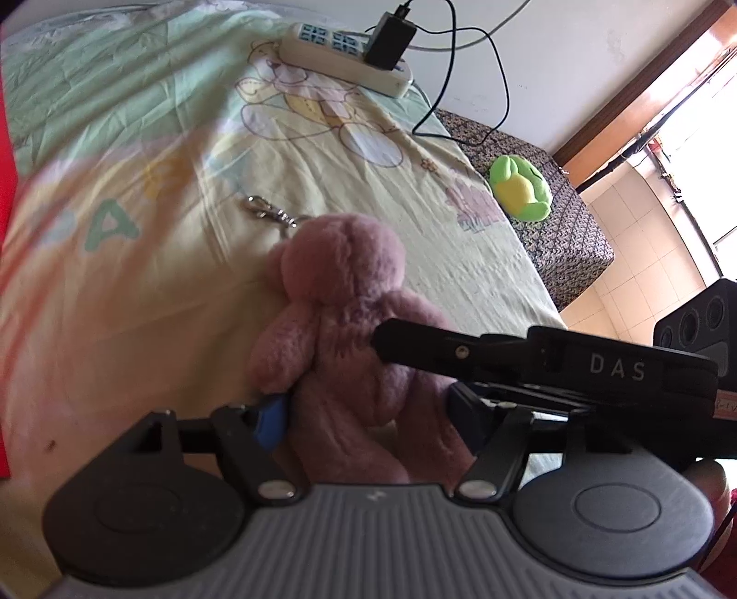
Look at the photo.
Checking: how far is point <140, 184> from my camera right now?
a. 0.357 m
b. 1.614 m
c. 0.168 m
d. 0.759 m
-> c
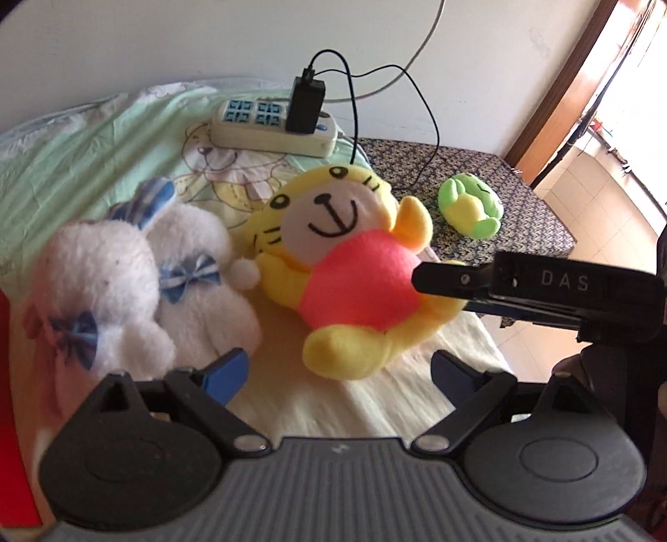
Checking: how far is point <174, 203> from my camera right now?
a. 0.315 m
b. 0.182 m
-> b
